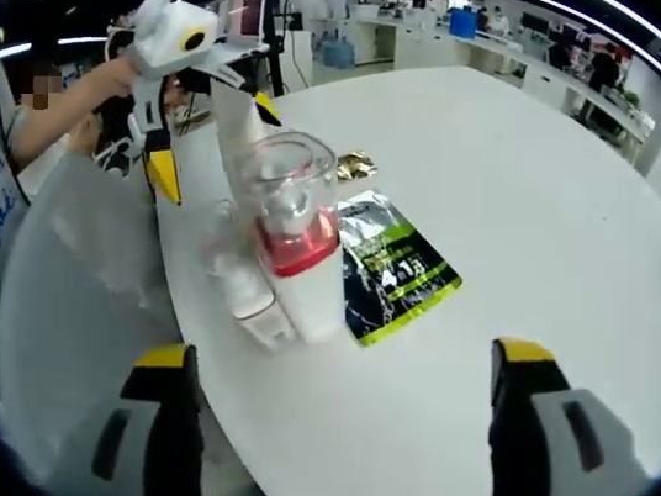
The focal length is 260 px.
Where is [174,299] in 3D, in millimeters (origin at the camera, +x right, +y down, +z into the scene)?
(-167, 57, 239)

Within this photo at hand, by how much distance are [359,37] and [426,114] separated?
325.3 centimetres

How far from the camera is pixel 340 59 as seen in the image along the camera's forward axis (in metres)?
2.710

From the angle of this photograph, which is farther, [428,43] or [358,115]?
[428,43]

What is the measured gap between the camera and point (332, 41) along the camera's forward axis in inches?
103.59

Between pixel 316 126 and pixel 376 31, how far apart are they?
345.2cm

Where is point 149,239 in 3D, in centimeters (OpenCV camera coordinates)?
(-25.4, -0.6, 30.0)

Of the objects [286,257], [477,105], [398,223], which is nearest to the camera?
[286,257]

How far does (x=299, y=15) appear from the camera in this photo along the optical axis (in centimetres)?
279.7

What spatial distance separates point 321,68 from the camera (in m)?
2.858

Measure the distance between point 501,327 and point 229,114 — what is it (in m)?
0.264

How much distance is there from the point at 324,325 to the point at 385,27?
377.1 cm

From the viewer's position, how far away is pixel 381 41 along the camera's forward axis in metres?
2.654

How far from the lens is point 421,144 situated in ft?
1.234

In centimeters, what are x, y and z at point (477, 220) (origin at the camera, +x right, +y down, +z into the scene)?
(17.7, -3.1, 27.5)

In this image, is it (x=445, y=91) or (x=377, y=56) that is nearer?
(x=445, y=91)

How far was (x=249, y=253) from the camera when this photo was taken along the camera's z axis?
12.7 cm

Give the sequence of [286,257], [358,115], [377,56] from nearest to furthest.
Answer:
[286,257]
[358,115]
[377,56]

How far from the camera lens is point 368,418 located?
0.166 meters

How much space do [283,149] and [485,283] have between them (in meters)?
0.229

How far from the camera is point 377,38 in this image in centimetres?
262.6

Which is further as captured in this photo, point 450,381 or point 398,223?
point 398,223

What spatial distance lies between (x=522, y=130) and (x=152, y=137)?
66.2 centimetres
